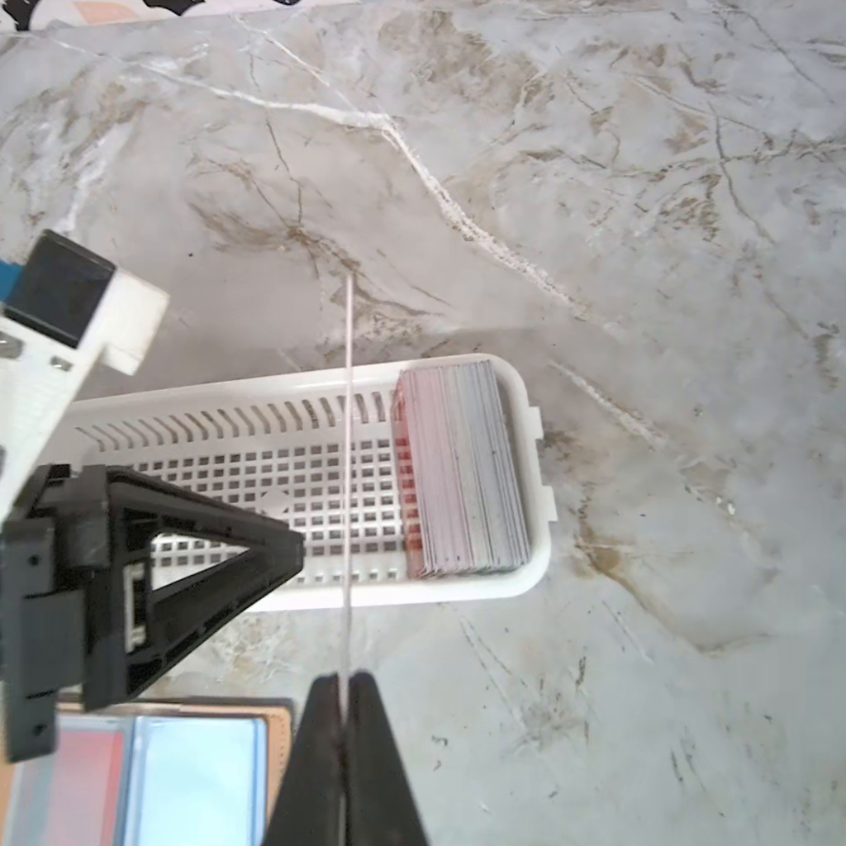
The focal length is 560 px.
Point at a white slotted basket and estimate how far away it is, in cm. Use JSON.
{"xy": [243, 439], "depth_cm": 32.4}
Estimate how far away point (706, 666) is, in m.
0.247
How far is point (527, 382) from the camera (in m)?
0.306
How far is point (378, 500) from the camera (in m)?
0.296
